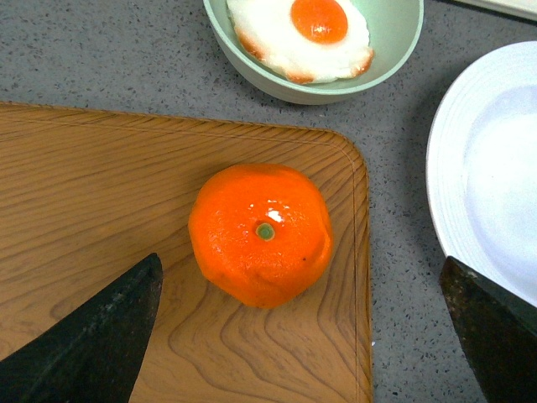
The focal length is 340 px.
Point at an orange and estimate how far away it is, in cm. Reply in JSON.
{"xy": [260, 228], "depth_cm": 14.6}
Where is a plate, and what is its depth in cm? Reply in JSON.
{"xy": [482, 149], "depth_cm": 24.9}
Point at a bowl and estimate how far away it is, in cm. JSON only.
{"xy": [394, 21], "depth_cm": 21.9}
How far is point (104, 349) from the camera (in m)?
0.072
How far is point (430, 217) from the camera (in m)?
0.243
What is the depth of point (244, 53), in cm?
21.5
